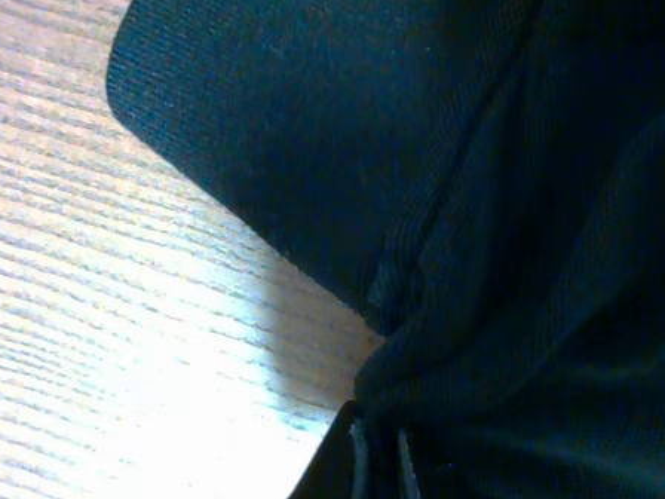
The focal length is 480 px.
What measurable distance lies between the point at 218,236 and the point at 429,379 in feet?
0.17

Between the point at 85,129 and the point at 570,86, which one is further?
the point at 85,129

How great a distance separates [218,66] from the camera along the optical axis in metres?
0.10

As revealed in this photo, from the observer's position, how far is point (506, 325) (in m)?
0.09

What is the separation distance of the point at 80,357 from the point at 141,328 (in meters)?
0.02

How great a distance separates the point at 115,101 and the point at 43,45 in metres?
0.02

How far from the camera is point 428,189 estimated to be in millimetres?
91

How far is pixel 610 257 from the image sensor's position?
0.09 meters

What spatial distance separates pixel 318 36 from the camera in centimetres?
9.2

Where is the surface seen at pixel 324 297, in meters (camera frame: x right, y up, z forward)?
(-0.001, -0.010, 0.103)

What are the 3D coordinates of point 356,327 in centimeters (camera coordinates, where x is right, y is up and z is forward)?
(0.5, -1.7, 10.3)

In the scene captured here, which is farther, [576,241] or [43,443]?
[43,443]

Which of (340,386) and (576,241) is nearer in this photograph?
(576,241)

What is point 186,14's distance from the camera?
0.10 m

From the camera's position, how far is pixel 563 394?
9.1 centimetres

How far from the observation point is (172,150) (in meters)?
0.10

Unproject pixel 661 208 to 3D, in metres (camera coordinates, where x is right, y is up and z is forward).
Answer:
(0.061, 0.008, 0.083)

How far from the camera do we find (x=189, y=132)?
0.10 meters
